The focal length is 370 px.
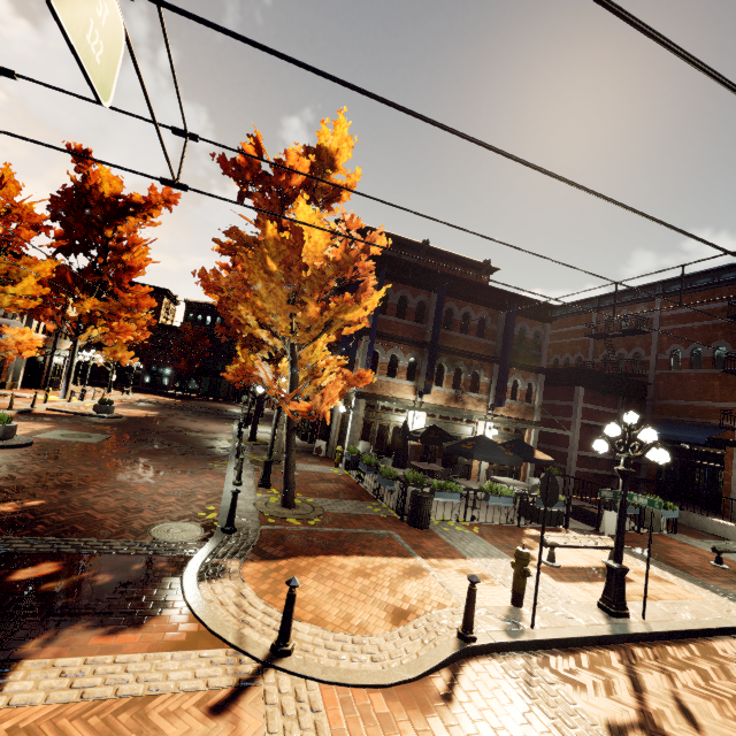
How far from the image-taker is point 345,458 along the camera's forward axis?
16016mm

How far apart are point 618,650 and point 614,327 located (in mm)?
22396

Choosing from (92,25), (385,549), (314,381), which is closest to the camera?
(92,25)

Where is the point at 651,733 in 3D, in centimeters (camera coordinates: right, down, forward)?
(327, 422, 425)

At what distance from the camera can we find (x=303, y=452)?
1906cm

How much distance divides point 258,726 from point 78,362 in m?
62.4

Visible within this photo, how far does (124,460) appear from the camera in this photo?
489 inches

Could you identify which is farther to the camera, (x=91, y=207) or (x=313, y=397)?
(x=91, y=207)

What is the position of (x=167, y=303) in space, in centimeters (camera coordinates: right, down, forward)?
(-3153, -1021, 5781)

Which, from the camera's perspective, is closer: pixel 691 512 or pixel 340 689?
pixel 340 689

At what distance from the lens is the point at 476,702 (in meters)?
4.28

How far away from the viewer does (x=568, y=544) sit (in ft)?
28.1

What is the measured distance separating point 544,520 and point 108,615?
6344 millimetres

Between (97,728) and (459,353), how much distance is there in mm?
16884

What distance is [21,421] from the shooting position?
53.0 feet

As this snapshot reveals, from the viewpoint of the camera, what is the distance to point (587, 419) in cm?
1945

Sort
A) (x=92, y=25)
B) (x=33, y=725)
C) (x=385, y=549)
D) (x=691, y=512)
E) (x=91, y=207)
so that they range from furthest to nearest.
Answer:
(x=91, y=207) → (x=691, y=512) → (x=385, y=549) → (x=33, y=725) → (x=92, y=25)

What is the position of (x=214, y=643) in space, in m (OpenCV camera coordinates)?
(-1.90, 3.41, 4.55)

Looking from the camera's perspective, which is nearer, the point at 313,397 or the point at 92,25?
the point at 92,25

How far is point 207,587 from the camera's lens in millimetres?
5688

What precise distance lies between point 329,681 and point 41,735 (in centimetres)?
261

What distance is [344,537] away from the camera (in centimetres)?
836

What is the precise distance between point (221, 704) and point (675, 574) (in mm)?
11064
